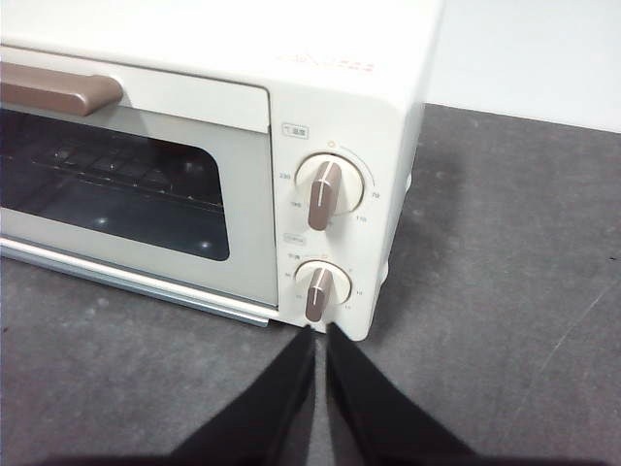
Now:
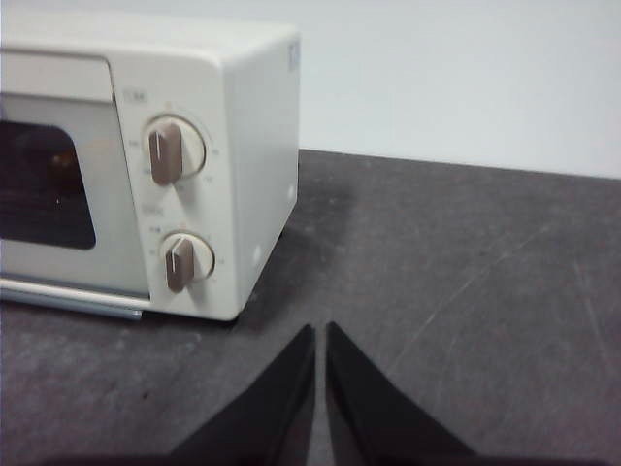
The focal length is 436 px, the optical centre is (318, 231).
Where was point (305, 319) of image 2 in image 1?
[423, 333]
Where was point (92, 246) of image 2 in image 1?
[226, 258]
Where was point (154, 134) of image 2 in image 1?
[319, 182]
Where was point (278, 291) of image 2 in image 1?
[393, 293]
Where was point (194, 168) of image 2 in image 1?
[348, 207]
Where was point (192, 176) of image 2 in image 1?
[345, 214]
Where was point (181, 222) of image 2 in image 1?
[324, 253]
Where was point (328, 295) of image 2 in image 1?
[445, 302]
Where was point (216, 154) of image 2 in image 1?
[376, 197]
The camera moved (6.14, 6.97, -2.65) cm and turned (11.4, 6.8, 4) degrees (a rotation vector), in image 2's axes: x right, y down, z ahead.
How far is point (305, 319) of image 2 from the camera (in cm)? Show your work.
In image 1: (423, 333)
Lens distortion: small
With the camera's turn undone = (423, 333) rotated by (-11.4, -6.8, -4) degrees = (385, 420)
Shift in y = 420 - 319 = 101 px
Pixels from centre = 420 - 231 = 189 px
Depth = (focal length · move down - pixels from centre · move ahead) / shift = (436 · 6.97 - 189 · (-2.65)) / 101 = (3038.92 - (-500.85)) / 101 = 3539.77 / 101 = 35.0 cm
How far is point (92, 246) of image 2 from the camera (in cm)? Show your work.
In image 1: (226, 258)
Lens distortion: small
With the camera's turn undone = (226, 258) rotated by (-11.4, -6.8, -4) degrees = (171, 359)
Shift in y = 359 - 246 = 113 px
Pixels from centre = 359 - 231 = 128 px
Depth = (focal length · move down - pixels from centre · move ahead) / shift = (436 · 6.97 - 128 · (-2.65)) / 113 = (3038.92 - (-339.2)) / 113 = 3378.12 / 113 = 29.9 cm
